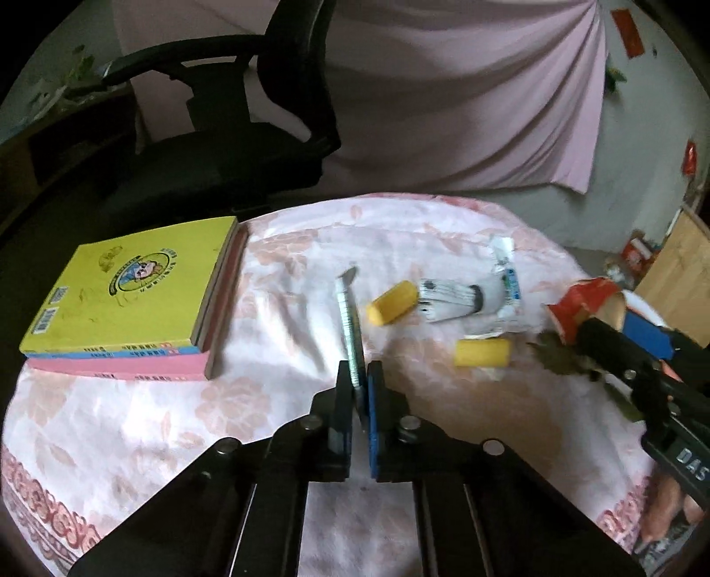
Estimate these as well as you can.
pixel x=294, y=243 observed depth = 18 cm.
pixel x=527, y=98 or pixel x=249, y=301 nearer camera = Pixel x=249, y=301.
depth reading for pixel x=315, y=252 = 18 cm.
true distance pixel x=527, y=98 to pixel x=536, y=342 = 107 cm.
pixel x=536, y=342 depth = 15 cm.
